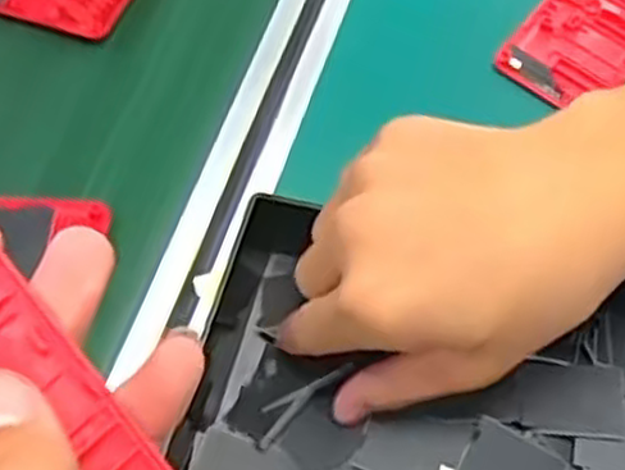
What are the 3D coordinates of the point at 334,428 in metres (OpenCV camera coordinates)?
(0.009, 0.076, 0.361)

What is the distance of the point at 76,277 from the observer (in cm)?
19.0

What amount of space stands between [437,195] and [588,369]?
0.115 m

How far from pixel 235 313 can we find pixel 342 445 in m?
0.083

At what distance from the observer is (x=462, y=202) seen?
0.298m

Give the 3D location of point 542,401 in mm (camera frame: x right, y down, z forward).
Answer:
(91, 66, 354)

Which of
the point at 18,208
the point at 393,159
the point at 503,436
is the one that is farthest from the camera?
the point at 18,208

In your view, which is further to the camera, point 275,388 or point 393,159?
point 275,388

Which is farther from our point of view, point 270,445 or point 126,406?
point 270,445

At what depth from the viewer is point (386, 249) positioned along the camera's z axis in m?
0.300

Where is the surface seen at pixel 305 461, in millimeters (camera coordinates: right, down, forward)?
(-2, 88, 358)

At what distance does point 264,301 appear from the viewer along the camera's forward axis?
0.415 m

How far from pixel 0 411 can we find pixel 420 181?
0.569ft

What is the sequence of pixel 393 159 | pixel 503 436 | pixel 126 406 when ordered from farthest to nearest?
pixel 503 436 > pixel 393 159 > pixel 126 406

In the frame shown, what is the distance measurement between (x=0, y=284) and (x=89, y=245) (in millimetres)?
19

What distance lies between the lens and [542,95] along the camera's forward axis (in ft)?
1.517

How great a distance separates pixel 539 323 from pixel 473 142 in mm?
66

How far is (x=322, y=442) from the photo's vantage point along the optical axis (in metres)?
0.359

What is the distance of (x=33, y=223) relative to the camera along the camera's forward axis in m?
0.448

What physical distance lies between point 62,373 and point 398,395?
0.178 meters

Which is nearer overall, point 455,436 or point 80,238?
point 80,238

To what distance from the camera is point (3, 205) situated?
1.481 ft

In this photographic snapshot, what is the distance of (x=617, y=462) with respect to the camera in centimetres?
34.0
